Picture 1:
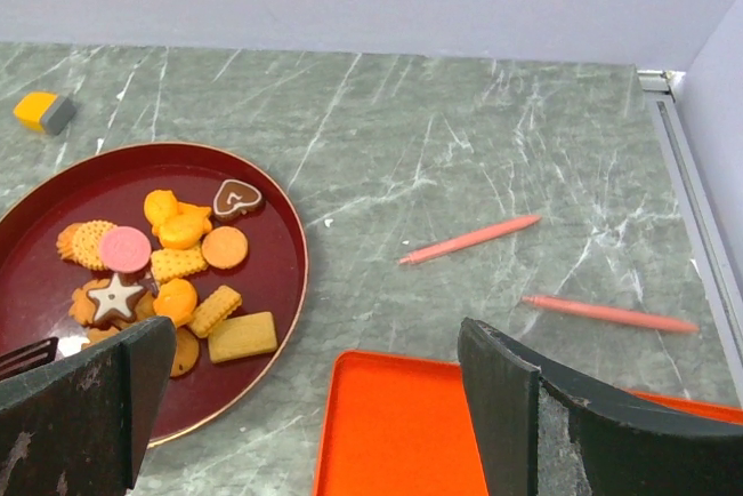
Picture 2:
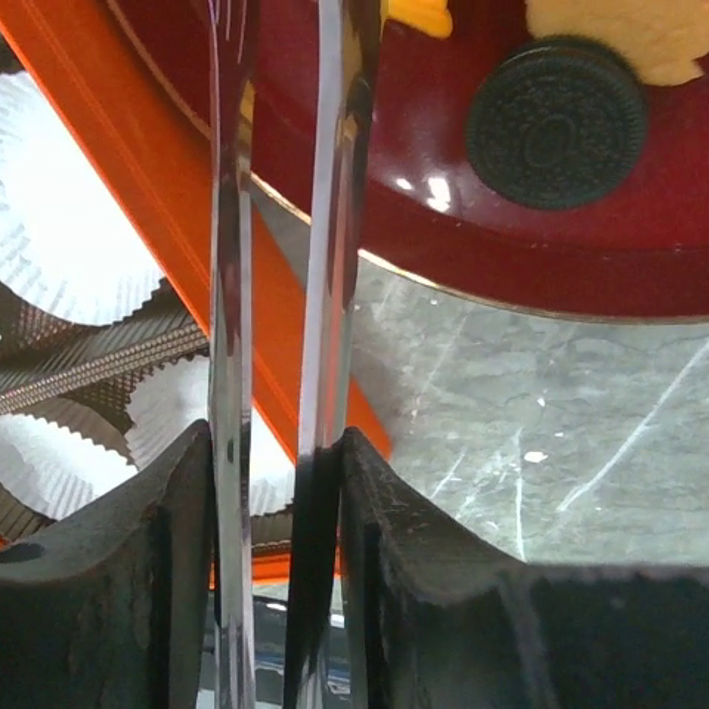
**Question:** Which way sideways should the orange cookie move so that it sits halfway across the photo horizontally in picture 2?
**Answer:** left

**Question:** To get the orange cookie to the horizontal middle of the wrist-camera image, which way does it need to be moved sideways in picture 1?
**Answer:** right

